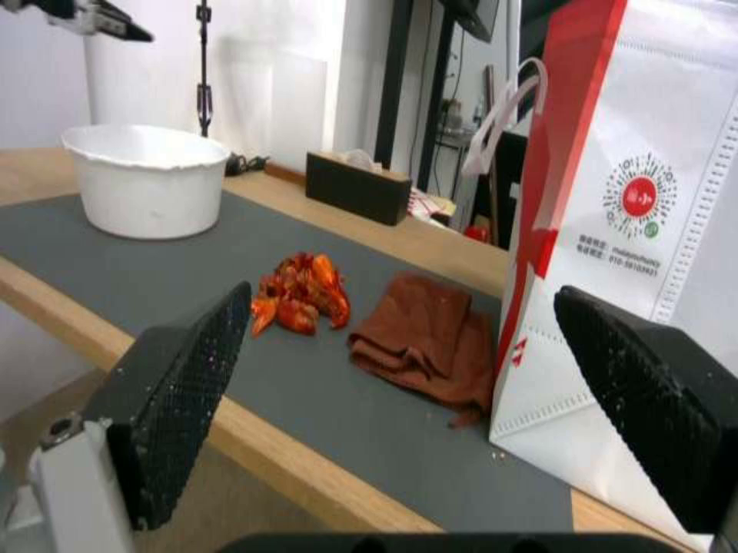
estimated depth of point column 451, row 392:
383 millimetres
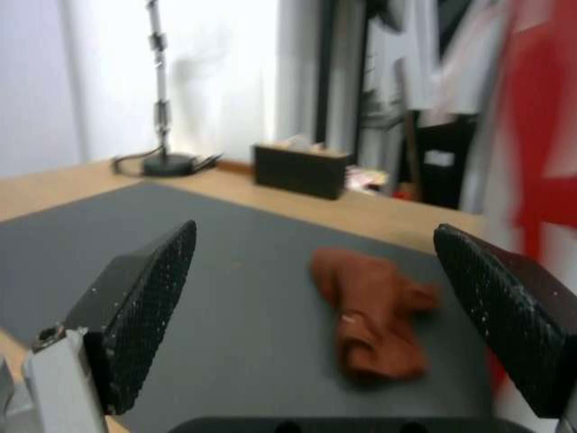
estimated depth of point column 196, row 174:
843 millimetres
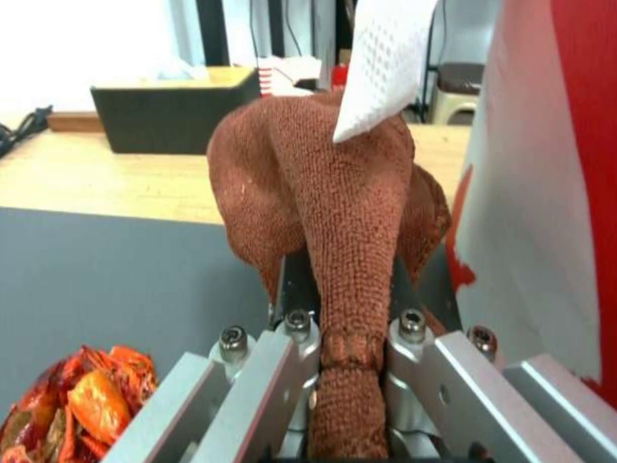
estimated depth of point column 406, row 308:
100 millimetres
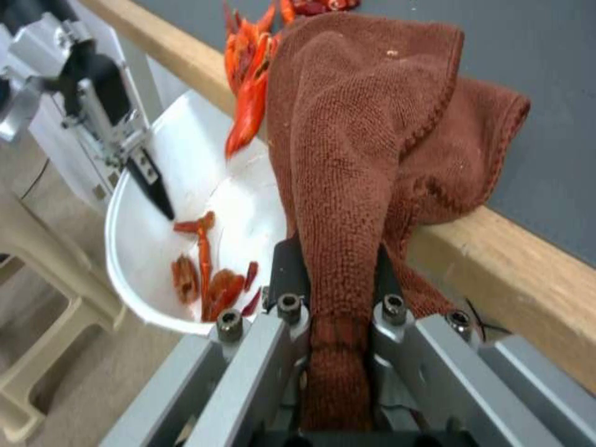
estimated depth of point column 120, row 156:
305 millimetres
